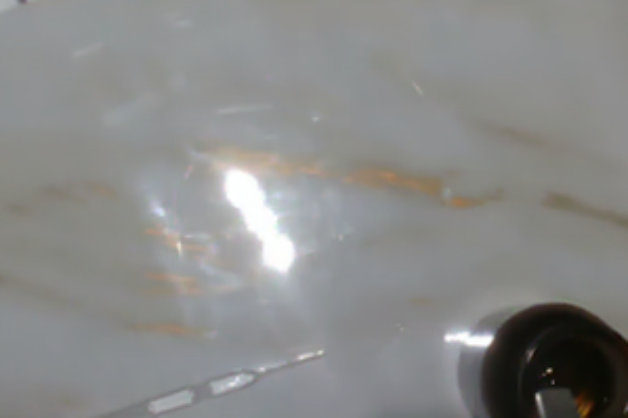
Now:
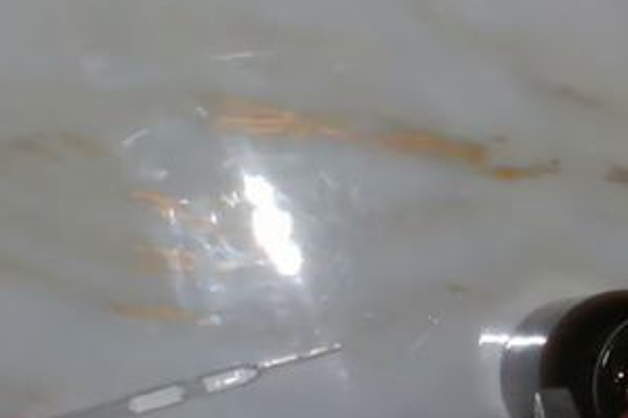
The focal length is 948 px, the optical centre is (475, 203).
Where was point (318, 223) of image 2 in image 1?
[301, 250]
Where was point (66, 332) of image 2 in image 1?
[94, 348]
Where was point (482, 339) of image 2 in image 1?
[443, 342]
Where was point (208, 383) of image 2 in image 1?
[214, 387]
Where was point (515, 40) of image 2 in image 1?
[465, 89]
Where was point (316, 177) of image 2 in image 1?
[298, 211]
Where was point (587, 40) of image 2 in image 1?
[525, 87]
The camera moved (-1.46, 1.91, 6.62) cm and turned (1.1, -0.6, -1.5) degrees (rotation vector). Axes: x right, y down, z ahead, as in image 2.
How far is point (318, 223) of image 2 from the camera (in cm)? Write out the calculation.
Match in image 1: (301, 250)
Lens distortion: small
With the camera's turn undone = (301, 250) rotated by (-1.1, 0.6, 1.5) degrees = (310, 264)
Disparity in y = 264 - 223 = 41 px
Pixels from centre = 264 - 203 = 61 px
Depth = (focal length * move down - pixels from centre * move ahead) / disparity = (948 * 1.91 - 61 * 6.62) / 41 = (1810.68 - 403.82) / 41 = 1406.86 / 41 = 34.3 cm
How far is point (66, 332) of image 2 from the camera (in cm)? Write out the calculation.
Match in image 1: (94, 348)
Lens distortion: small
With the camera's turn undone = (94, 348) rotated by (-1.1, 0.6, 1.5) degrees = (100, 356)
Disparity in x = 100 - 66 = 34 px
Pixels from centre = 100 - 475 = -375 px
Depth = (focal length * move right - pixels from centre * move ahead) / disparity = (948 * (-1.46) - (-375) * 6.62) / 34 = (-1384.08 - (-2482.5)) / 34 = 1098.42 / 34 = 32.3 cm
